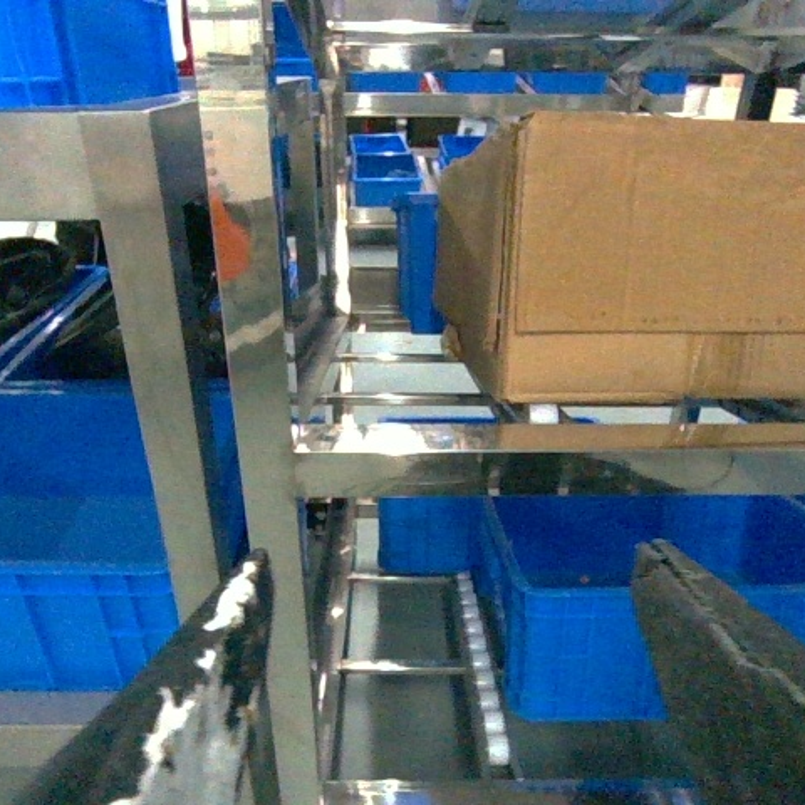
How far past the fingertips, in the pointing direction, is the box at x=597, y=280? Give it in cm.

~38.1 cm

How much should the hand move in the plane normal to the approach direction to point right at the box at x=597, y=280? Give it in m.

right: 0.130 m; down: 0.088 m

